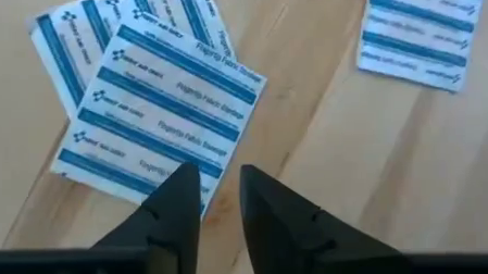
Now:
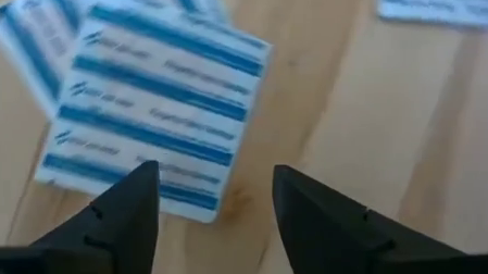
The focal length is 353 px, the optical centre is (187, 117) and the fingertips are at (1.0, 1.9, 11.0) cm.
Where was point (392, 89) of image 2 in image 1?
[360, 130]
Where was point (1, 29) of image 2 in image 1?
[38, 35]
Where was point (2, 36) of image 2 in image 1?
[38, 41]
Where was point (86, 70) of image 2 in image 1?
[108, 80]
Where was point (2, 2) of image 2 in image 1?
[42, 12]
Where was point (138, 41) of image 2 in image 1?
[156, 62]
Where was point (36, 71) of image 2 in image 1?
[64, 75]
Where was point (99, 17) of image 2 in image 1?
[125, 37]
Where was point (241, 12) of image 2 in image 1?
[244, 49]
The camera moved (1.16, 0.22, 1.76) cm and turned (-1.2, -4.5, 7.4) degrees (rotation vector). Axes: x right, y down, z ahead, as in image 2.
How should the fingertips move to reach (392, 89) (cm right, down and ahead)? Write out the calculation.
In image 1: (360, 130)
Lens distortion: small
Corrected for the turn = (360, 130) rotated by (1.2, 4.5, -7.4) degrees = (396, 98)
Shift in y = 98 - 89 = 9 px, too small to triangulate
Estimated depth ≈ 12.9 cm
Right of the camera = (x - centre x) * depth / focal length = (392 - 187) * 12.9 / 353 = 7.5 cm
Down from the camera = (y - centre y) * depth / focal length = (89 - 117) * 12.9 / 353 = -1.0 cm
Offset = (right, down, depth) - fingertips = (7.5, -1.0, 12.9) - (1.0, 1.9, 11.0) = (6.5, -2.9, 1.9) cm
Between the fingers? no
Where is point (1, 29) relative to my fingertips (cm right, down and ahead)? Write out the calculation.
In image 1: (38, 35)
Lens distortion: small
Corrected for the turn = (38, 35) rotated by (1.2, 4.5, -7.4) degrees = (60, 47)
Shift in x = 60 - 1 = 59 px
Pixels from centre = 60 - 187 = -127 px
Depth = (focal length * move right - pixels from centre * move ahead) / shift = (353 * 1.16 - (-127) * 1.76) / 59 = (409.48 - (-223.52)) / 59 = 633 / 59 = 10.7 cm
Right of the camera = (x - centre x) * depth / focal length = (1 - 187) * 10.7 / 353 = -5.6 cm
Down from the camera = (y - centre y) * depth / focal length = (29 - 117) * 10.7 / 353 = -2.7 cm
Offset = (right, down, depth) - fingertips = (-5.6, -2.7, 10.7) - (1.0, 1.9, 11.0) = (-6.6, -4.6, -0.3) cm
Between the fingers? no
